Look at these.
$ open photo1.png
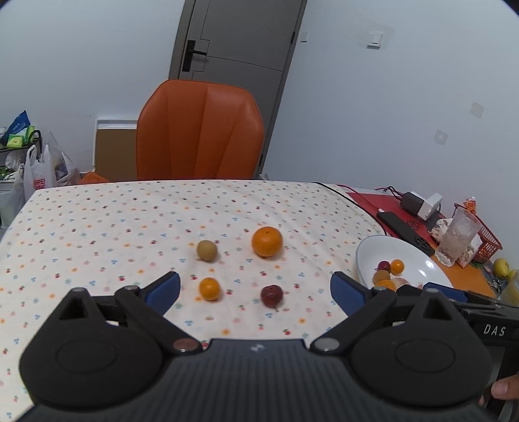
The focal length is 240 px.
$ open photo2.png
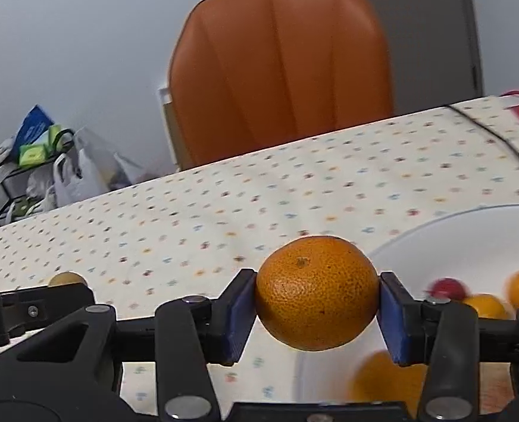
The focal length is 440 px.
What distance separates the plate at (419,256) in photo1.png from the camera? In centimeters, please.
~36.8 cm
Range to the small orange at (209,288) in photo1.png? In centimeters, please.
~25.2 cm
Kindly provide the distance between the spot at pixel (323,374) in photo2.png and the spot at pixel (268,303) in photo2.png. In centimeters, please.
~9.7 cm
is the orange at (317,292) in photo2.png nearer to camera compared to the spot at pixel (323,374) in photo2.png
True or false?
true
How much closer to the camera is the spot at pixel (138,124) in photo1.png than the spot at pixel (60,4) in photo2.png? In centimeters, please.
96.6 cm
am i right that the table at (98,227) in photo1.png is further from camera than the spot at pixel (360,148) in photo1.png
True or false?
false
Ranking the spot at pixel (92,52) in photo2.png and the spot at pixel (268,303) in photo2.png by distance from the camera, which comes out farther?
the spot at pixel (92,52) in photo2.png
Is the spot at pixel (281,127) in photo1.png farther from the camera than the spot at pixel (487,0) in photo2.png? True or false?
true
